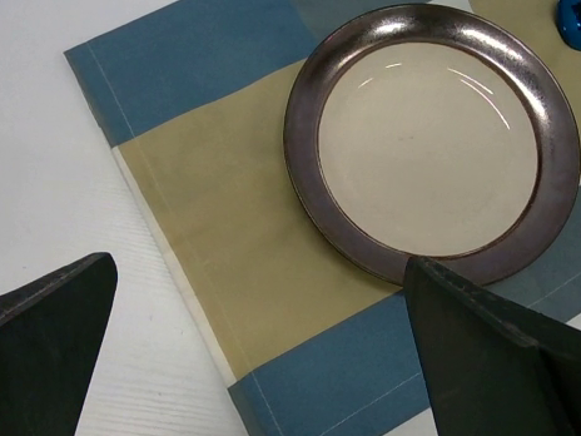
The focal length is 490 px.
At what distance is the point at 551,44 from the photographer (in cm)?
41.3

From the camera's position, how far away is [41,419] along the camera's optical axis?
0.337 ft

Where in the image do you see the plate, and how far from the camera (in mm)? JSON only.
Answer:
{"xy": [445, 144], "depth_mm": 380}

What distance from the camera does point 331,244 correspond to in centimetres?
34.9

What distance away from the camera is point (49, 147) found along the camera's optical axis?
36.7 centimetres

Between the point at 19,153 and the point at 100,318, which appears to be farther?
the point at 19,153

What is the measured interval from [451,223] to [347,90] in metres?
0.13

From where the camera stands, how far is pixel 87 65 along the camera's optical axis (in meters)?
0.38

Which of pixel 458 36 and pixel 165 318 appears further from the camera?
pixel 458 36

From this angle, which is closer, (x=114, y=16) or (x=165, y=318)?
(x=165, y=318)

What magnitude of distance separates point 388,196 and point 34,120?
27.8cm

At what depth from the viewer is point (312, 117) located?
1.198ft

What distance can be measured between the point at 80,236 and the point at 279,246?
147 mm

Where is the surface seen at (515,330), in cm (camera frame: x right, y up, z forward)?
(4.0, -2.0, 8.8)

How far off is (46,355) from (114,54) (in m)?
0.33

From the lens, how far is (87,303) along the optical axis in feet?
0.41

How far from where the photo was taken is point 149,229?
14.18 inches

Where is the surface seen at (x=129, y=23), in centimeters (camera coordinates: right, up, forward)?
(-13.1, 15.8, 38.9)
